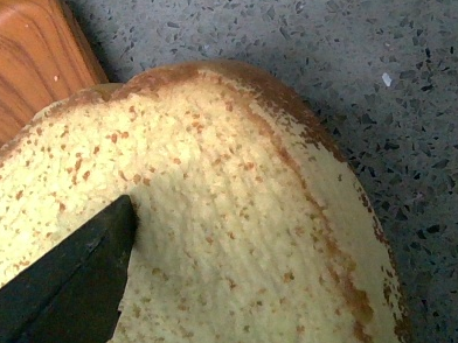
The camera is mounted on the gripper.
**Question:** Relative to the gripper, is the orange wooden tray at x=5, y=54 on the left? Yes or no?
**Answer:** Yes.

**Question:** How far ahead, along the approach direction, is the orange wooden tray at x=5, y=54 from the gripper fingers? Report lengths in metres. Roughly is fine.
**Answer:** Approximately 0.08 m.

